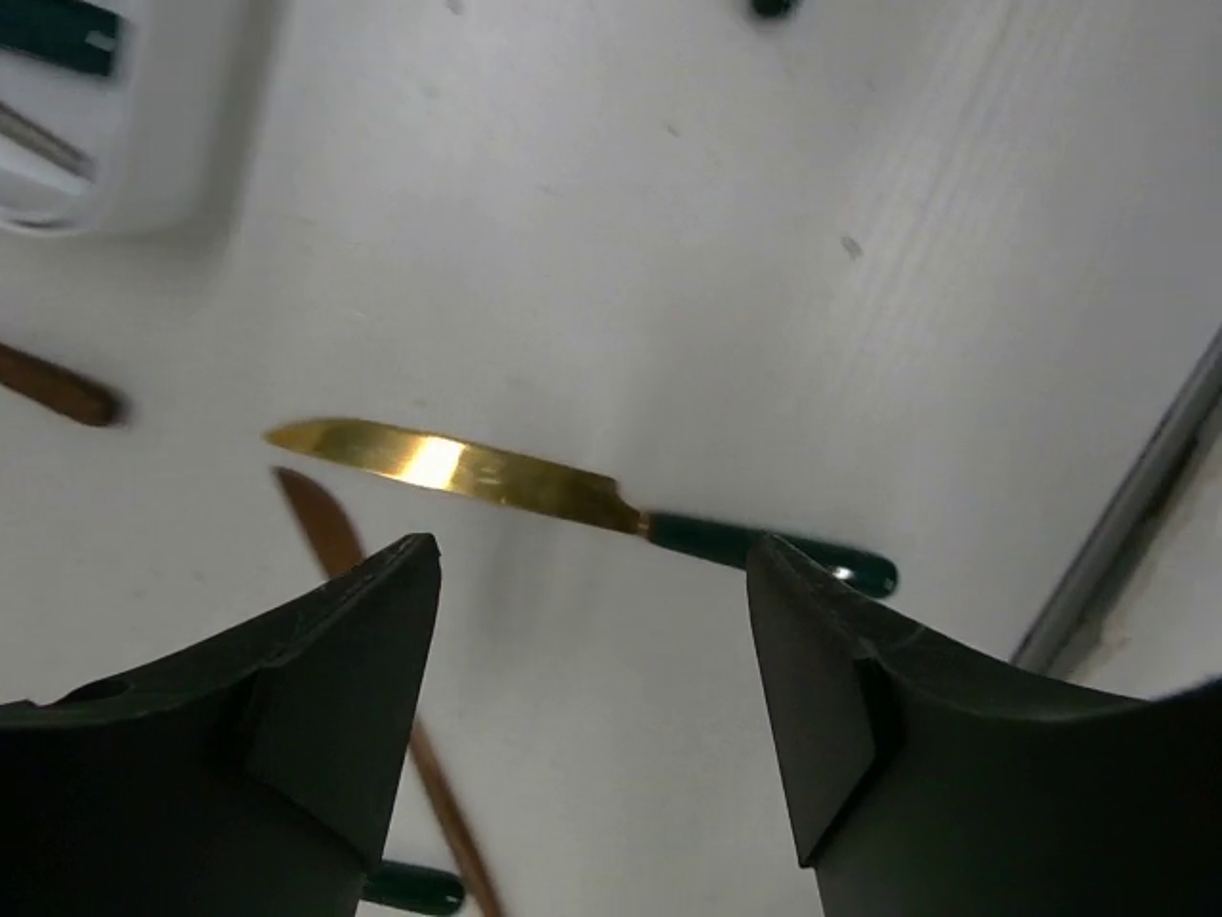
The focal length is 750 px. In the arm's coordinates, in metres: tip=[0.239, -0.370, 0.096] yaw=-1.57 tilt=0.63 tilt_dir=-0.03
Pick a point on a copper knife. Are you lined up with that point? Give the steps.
Copper knife: pixel (335, 545)
Spot straight below the gripper: (592, 451)
Offset right in the image ≈ -0.082 m
Offset up in the image ≈ -0.030 m
Image right, in the arm's axes = (cos(yaw), sin(yaw)) = (cos(-1.57), sin(-1.57)) = (0.001, -1.000)
Image up, in the arm's axes = (-sin(yaw), cos(yaw)) = (1.000, 0.001)
Move = offset right · image right + offset up · image up = -0.082 · (0.001, -1.000) + (-0.030) · (1.000, 0.001) = (-0.030, 0.082) m
Goal = tip + move = (0.239, -0.370) + (-0.030, 0.082) = (0.209, -0.288) m
Length of the move = √((-0.030)² + 0.082²) = 0.087 m
Lined up (within 0.02 m)? 0.087 ≥ 0.02, so no
